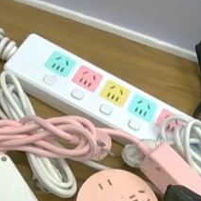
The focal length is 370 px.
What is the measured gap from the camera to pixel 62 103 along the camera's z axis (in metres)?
0.48

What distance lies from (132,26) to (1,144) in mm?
318

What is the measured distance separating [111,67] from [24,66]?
14.1 centimetres

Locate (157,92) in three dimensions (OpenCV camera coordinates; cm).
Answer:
(8.4, -1.0, 56.8)

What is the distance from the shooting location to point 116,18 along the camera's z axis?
0.62m

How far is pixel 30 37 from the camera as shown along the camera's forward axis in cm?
52.1

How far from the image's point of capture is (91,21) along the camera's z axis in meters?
0.62

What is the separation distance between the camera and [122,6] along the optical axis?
0.60m

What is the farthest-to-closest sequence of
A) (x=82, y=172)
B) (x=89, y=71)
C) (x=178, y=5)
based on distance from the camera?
(x=178, y=5), (x=89, y=71), (x=82, y=172)

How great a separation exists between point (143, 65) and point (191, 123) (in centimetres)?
17.5

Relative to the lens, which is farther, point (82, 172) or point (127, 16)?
point (127, 16)

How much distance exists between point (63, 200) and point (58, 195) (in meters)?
0.03

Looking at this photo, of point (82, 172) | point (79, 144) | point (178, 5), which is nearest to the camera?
point (79, 144)

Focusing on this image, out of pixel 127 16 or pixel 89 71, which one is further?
pixel 127 16

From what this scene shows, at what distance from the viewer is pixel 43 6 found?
615mm

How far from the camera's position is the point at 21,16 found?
58.8 cm

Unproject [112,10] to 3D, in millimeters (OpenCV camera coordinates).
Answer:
(18, -139, 611)

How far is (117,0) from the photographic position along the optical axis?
595 millimetres

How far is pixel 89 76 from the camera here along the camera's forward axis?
50.9 cm

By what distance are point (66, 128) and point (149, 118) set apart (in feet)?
0.46

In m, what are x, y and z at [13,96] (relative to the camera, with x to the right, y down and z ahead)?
(-0.109, -0.004, 0.468)

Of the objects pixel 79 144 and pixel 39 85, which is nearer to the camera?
pixel 79 144

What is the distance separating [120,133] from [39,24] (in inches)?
9.66
